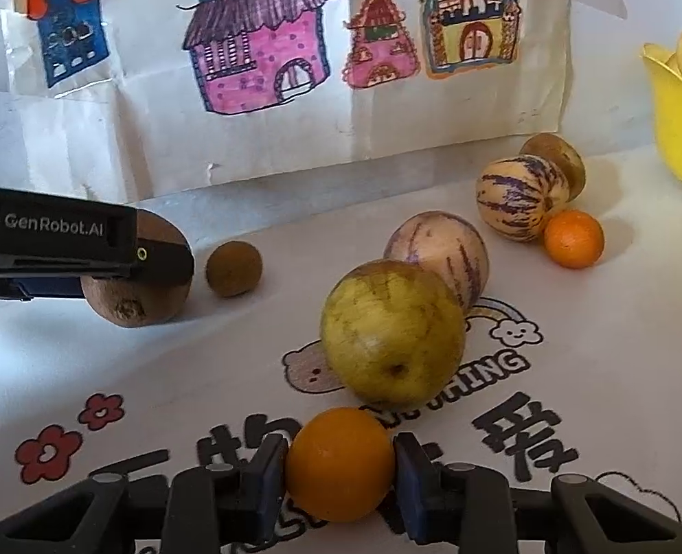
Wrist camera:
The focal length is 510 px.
- Compared to pixel column 615, row 550, how much farther from the lens is the yellow-green pear near column 393, row 331? A rough figure will do.
- 101 mm
- How far from the small brown fruit near column 233, row 270 is the yellow-green pear near column 393, row 331? A rough figure will do.
- 117 mm
- Compute the depth of the small orange near column 338, row 463 in camera coordinates. A rough figure will do.
- 120 mm
- Say the depth of the printed white table cover near column 169, row 373. A rough figure will do.
- 212 mm
- How far apart are pixel column 597, row 290 and the printed white table cover near column 169, row 373 in real space, point to point? A rough figure will do.
- 212 mm
- Who's farther from the camera here, pixel column 597, row 290 or pixel column 158, row 418?
- pixel column 597, row 290
- The small brown fruit near column 233, row 270 — depth? A rough figure will do.
- 250 mm
